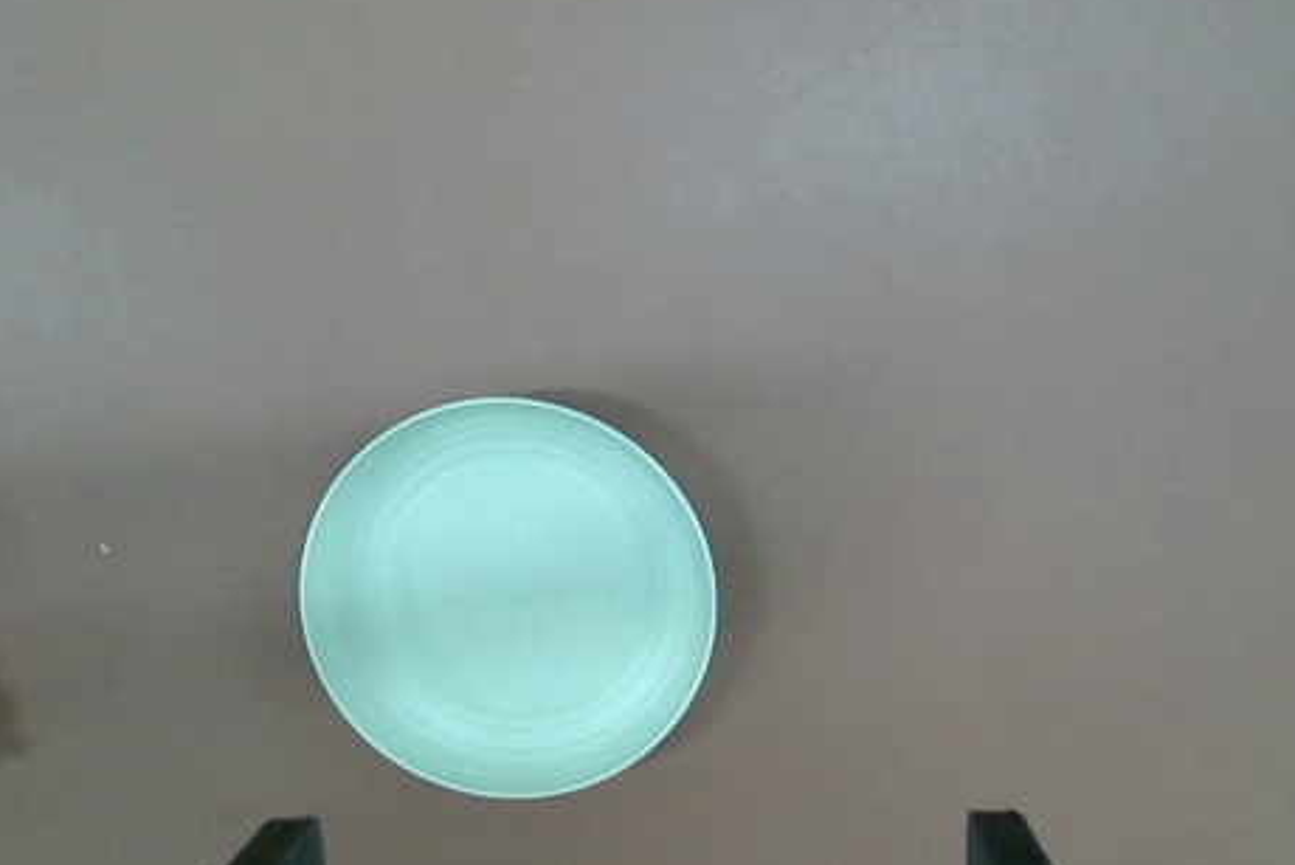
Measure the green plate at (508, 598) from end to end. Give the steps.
True span ≈ 22.2 cm
Edge pixels: (299, 597), (713, 597)
Apparent span = 713 - 299 = 414 px
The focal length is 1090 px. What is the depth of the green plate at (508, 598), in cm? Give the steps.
Distance = focal length × true span / apparent span = 1090 × 22.2 / 414 = 58.4 cm
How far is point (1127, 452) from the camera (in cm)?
59.3
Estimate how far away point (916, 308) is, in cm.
58.1
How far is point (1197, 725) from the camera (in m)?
0.620
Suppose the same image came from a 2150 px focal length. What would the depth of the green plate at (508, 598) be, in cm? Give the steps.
Distance = focal length × true span / apparent span = 2150 × 22.2 / 414 = 115.3 cm
